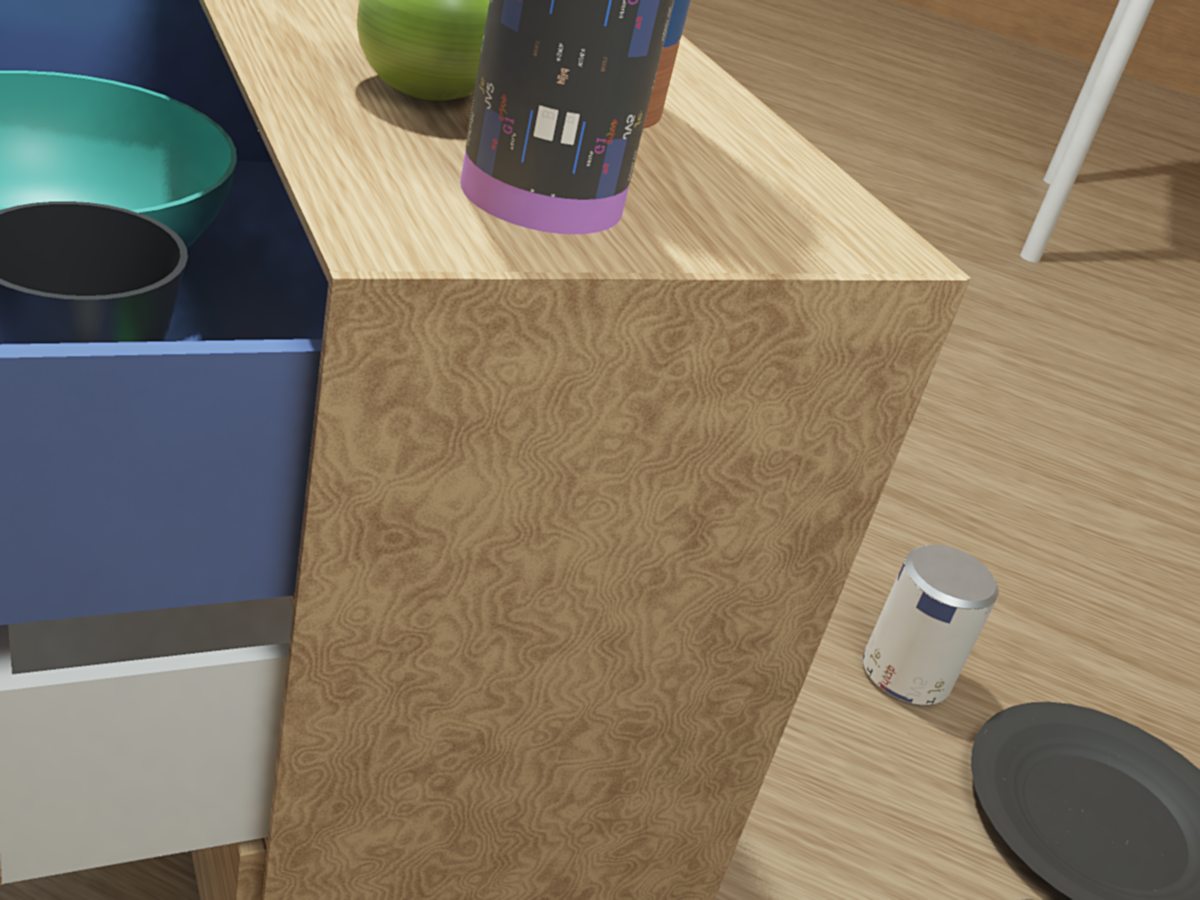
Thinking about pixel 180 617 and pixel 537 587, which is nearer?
pixel 537 587

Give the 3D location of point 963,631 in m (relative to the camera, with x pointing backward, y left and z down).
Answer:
(-0.988, -0.274, 0.137)

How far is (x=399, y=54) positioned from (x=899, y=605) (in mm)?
612

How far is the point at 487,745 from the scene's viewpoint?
626 mm

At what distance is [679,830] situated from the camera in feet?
2.412

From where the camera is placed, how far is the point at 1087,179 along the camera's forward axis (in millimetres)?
2251

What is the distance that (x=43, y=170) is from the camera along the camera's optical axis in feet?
2.463

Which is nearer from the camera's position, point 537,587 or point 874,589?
point 537,587

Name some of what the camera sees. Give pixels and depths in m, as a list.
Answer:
- cup [86, 266]: 0.619 m

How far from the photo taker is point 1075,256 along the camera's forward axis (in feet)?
6.338

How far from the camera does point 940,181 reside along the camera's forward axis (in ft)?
6.823

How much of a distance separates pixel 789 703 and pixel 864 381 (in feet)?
0.685

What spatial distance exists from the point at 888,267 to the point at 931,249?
3.9 centimetres

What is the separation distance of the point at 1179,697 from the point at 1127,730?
0.106 m

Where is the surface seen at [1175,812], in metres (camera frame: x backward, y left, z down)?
(-0.989, -0.434, 0.274)

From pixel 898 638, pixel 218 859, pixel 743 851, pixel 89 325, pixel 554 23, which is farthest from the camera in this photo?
pixel 898 638

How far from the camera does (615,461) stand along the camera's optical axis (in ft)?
1.795

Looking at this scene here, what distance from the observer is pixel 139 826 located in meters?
0.582
